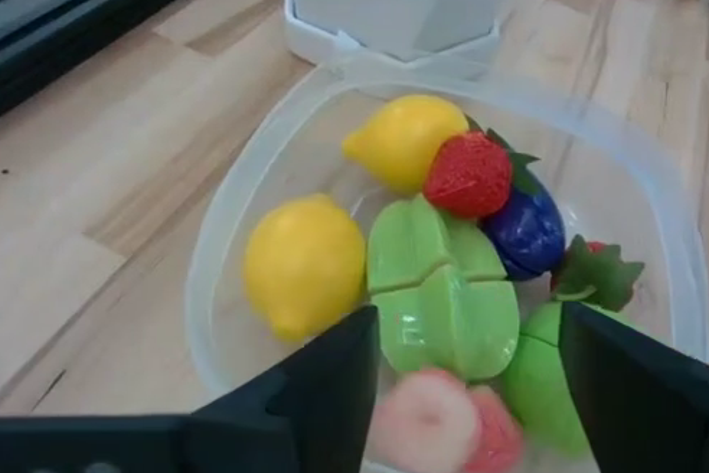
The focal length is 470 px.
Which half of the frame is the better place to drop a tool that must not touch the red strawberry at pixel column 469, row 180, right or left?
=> Left
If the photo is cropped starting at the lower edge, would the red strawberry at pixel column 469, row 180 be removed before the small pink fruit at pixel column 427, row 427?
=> No
